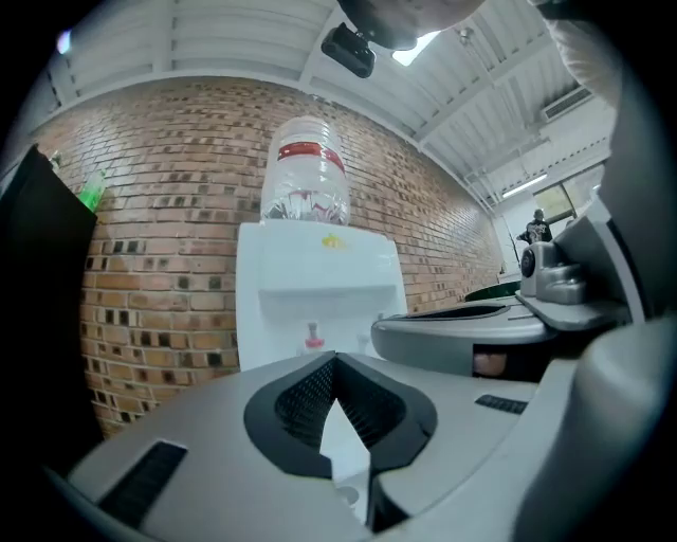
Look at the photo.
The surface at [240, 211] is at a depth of 504 mm.
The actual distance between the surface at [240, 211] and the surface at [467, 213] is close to 2791 mm.
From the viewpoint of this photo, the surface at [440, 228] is 1275 mm away.
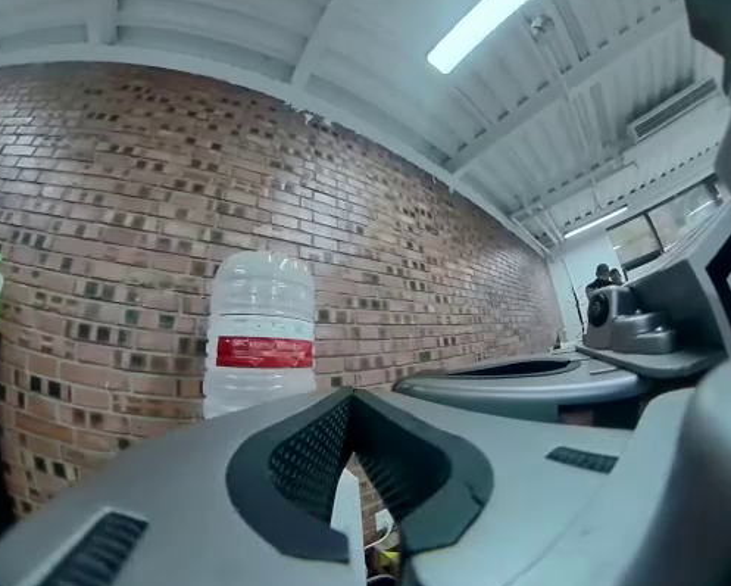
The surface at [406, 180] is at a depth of 1402 mm.
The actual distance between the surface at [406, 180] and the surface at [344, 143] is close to 494 mm.
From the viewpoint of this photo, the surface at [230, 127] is 741 mm away.
